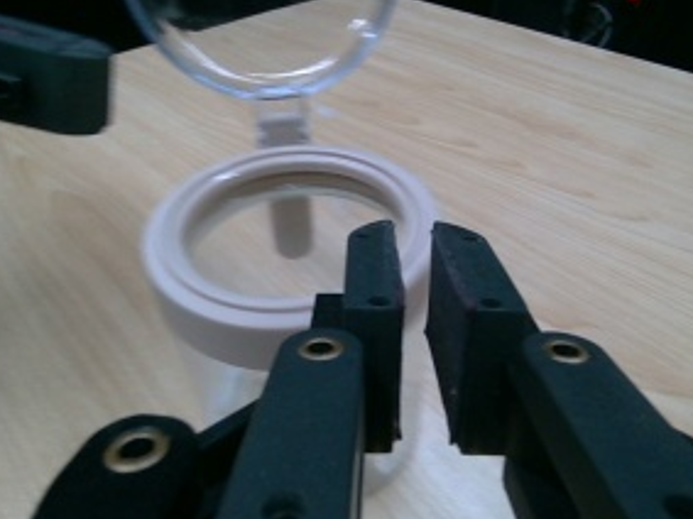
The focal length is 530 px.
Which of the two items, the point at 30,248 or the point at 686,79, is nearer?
the point at 30,248

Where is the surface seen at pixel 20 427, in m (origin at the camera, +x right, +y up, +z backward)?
(-0.122, -0.063, -0.205)

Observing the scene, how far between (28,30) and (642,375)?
0.796 ft

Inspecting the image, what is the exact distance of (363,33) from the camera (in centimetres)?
16.2

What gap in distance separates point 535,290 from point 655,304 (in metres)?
0.06

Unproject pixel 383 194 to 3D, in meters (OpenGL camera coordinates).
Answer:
(0.011, 0.019, -0.159)

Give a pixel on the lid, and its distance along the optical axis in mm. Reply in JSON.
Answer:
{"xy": [255, 18], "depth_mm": 161}

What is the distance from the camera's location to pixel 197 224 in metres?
0.15

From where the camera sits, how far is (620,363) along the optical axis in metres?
0.22

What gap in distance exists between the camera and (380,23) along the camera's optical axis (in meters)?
0.16

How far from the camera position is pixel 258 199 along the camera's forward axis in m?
0.17

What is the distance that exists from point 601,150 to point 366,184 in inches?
9.84

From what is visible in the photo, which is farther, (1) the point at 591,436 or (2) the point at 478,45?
(2) the point at 478,45

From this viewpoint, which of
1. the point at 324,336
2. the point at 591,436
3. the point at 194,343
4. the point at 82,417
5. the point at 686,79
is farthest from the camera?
the point at 686,79

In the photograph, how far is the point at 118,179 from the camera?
335mm

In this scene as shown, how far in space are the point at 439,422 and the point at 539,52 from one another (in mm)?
405

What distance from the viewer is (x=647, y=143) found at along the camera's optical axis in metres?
0.35

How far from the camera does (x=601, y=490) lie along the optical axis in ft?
0.15
